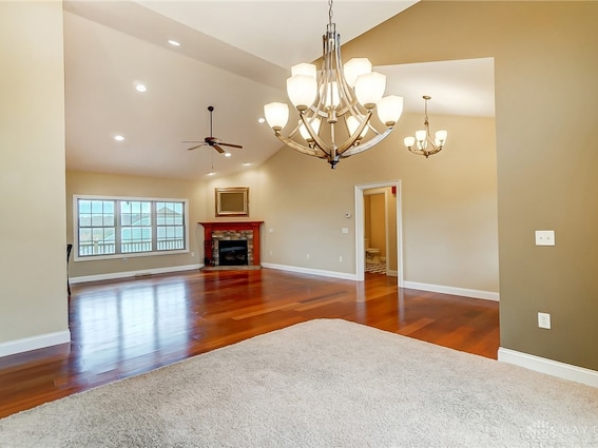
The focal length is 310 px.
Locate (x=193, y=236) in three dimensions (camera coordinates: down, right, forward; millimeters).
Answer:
(375, -3111, 9295)

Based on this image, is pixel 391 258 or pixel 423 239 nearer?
pixel 423 239

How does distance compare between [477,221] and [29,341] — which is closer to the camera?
[29,341]

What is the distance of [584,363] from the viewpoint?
2.31 metres

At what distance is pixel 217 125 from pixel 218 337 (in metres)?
4.31

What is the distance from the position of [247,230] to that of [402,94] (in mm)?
5990

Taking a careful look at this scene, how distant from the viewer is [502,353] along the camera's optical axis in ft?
8.89

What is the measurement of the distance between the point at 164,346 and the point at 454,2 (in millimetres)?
4452

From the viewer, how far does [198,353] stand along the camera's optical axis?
9.96ft

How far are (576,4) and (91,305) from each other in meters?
6.74

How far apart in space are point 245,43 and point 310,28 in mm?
760

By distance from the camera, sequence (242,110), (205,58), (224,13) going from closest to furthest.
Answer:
1. (224,13)
2. (205,58)
3. (242,110)

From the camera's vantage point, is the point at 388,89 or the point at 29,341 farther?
the point at 388,89

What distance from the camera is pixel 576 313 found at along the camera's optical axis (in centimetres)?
235

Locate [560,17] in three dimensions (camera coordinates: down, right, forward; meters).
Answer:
(-1.58, 2.00, 2.35)

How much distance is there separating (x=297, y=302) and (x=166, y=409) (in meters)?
3.09

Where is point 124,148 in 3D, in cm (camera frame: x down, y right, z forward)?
(-156, -358, 651)

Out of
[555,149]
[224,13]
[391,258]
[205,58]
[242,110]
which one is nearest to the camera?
[555,149]

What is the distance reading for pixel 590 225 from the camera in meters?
2.27

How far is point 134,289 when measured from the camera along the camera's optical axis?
20.6ft

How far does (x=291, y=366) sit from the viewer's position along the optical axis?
2.66m

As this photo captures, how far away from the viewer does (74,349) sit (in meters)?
3.20

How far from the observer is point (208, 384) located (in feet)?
7.82
